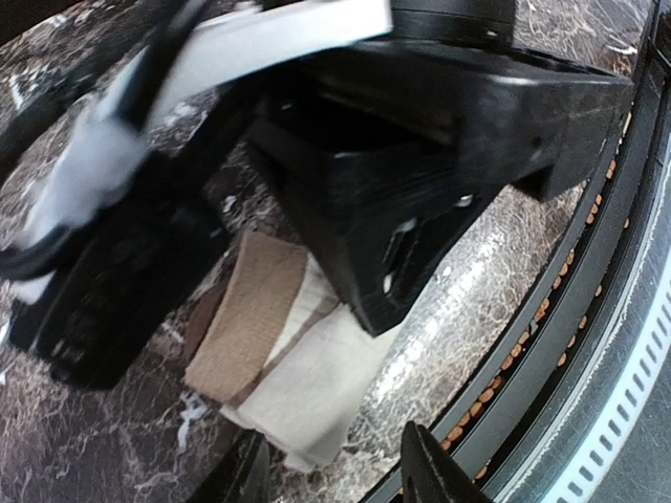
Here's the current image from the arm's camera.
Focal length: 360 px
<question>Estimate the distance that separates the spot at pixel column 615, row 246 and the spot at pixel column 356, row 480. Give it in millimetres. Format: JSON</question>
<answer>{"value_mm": 200}</answer>
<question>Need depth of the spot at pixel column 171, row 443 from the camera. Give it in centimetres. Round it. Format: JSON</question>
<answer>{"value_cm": 14}</answer>
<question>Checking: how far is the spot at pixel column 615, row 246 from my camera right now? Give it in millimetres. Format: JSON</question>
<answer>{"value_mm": 174}</answer>
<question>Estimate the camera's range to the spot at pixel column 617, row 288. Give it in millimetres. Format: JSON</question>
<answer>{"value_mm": 167}</answer>
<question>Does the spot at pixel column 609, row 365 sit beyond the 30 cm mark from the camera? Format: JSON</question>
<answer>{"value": false}</answer>
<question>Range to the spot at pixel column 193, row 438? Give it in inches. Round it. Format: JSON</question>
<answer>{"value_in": 5}</answer>
